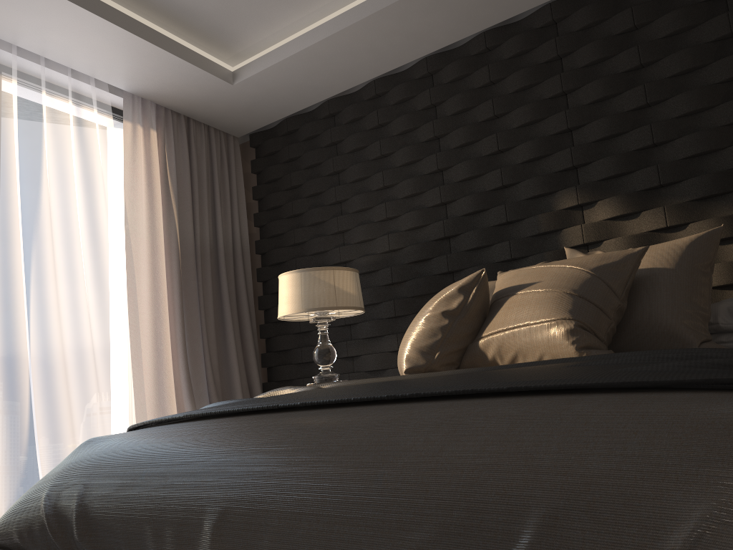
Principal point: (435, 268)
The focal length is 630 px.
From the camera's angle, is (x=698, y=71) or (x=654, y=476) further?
(x=698, y=71)

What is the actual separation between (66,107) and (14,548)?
8.70 feet

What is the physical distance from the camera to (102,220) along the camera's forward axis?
3530mm

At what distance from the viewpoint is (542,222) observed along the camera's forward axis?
3211mm

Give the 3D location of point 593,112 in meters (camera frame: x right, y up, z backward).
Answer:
(0.78, 0.78, -3.14)

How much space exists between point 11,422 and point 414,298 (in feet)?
6.80

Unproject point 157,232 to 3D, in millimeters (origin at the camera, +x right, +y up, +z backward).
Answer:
(-1685, 220, -3819)

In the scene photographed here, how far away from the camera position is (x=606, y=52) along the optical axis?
3.10m

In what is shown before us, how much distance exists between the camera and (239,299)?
436 cm

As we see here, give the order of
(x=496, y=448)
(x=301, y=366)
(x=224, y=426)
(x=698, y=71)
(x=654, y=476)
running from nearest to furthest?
(x=654, y=476)
(x=496, y=448)
(x=224, y=426)
(x=698, y=71)
(x=301, y=366)

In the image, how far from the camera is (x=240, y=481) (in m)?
1.16

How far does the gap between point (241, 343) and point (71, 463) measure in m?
2.76

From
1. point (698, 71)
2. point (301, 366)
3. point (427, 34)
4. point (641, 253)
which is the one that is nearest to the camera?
point (641, 253)

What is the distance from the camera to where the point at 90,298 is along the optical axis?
3.46 meters

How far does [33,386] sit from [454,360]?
225 centimetres

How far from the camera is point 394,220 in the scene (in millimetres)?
3817

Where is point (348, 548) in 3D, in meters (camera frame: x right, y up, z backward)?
(-0.13, -0.43, -0.96)

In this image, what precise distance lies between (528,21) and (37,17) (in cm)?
244

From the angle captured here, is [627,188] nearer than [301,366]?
Yes

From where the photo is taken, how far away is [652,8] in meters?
3.00

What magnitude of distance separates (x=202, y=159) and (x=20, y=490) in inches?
89.5

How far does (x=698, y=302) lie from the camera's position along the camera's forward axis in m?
2.19

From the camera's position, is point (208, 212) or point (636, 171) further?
point (208, 212)
